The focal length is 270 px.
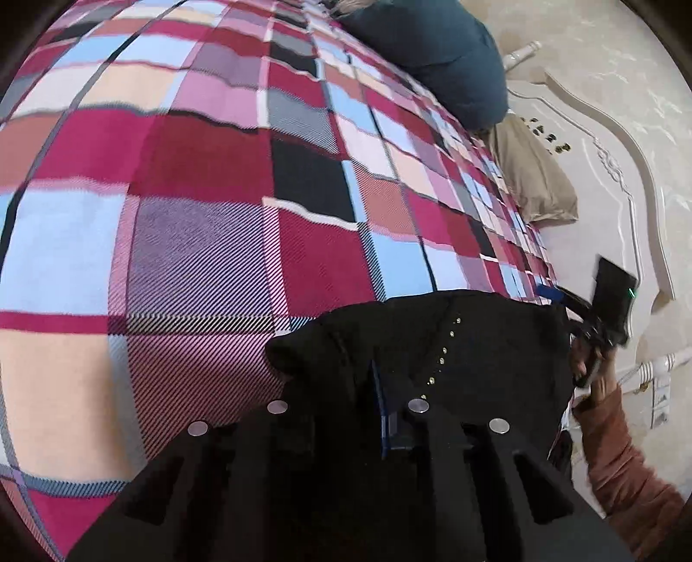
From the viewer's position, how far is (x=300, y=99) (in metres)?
0.18

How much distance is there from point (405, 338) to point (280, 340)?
7.3 cm

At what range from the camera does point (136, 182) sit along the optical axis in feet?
0.28

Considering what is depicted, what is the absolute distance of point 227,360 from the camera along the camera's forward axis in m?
0.09

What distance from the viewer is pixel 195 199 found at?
0.10m

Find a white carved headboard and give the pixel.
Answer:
[614, 182]

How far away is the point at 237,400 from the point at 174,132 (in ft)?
0.46

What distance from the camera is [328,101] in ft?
0.69

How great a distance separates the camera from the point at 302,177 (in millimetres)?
152

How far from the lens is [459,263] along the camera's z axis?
0.26 meters

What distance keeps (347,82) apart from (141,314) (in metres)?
0.33

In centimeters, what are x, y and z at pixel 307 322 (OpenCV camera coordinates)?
(-1.9, 1.5, 12.2)

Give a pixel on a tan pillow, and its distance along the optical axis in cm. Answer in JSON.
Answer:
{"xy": [532, 182], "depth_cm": 61.5}

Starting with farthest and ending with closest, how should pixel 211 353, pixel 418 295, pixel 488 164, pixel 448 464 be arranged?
1. pixel 488 164
2. pixel 418 295
3. pixel 211 353
4. pixel 448 464

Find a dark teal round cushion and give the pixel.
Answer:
(433, 52)

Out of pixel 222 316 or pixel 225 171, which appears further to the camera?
pixel 225 171

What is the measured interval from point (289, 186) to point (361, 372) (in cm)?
10.8

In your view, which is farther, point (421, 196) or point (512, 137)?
point (512, 137)

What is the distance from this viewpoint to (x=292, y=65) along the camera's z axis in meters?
0.20

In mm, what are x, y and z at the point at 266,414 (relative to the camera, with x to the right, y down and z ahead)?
(-25, 39, 74)
